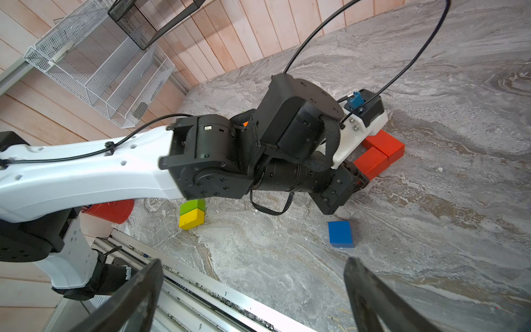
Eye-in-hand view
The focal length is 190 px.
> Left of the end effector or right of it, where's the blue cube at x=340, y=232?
right
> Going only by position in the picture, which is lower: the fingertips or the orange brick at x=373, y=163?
the fingertips
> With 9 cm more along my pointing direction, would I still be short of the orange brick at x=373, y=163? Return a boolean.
true
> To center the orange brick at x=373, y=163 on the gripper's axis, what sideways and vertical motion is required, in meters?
right by 0.192 m; down by 0.046 m
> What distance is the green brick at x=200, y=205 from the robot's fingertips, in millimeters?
~403 mm
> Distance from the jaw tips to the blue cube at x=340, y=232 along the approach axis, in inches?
~5.7 in
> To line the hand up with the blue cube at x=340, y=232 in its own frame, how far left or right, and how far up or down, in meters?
right by 0.127 m; down by 0.122 m
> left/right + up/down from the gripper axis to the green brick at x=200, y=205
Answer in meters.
left by 0.142 m; down by 0.211 m
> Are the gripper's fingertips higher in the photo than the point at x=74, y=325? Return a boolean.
true
